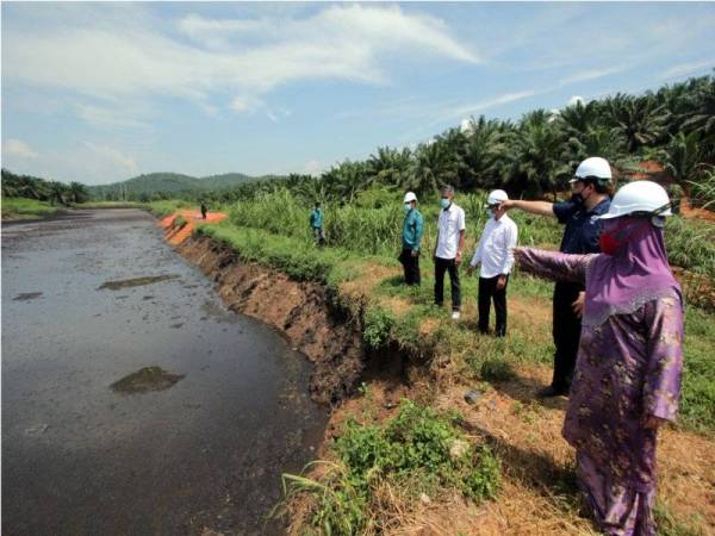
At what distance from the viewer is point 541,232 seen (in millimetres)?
11242

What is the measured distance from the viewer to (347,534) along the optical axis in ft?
8.60

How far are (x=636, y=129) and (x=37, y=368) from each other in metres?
31.7

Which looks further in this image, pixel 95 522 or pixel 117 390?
pixel 117 390

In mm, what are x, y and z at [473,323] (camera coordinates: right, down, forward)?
(1612, 769, 5336)

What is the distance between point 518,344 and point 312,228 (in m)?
8.49

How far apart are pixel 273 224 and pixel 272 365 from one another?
956 centimetres

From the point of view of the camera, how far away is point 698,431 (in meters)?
3.10

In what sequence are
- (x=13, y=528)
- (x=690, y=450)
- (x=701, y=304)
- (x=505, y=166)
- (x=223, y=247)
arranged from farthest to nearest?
(x=505, y=166) → (x=223, y=247) → (x=701, y=304) → (x=13, y=528) → (x=690, y=450)

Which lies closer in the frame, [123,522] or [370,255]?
[123,522]

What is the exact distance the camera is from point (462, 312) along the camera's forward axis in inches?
227

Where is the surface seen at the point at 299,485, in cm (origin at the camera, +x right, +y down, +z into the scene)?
(-63, 236, 418)

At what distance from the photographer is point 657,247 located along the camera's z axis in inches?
78.8

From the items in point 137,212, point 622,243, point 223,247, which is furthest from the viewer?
point 137,212

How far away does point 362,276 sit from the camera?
8305mm

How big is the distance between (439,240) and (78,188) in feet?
276

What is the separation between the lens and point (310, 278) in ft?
32.5

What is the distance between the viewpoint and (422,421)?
10.6ft

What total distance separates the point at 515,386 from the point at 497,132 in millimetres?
22096

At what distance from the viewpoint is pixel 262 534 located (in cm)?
386

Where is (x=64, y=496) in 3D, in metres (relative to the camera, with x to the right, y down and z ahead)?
(-3.34, 2.61, 4.39)

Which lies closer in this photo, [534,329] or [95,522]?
[95,522]

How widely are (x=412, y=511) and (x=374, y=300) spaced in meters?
4.32
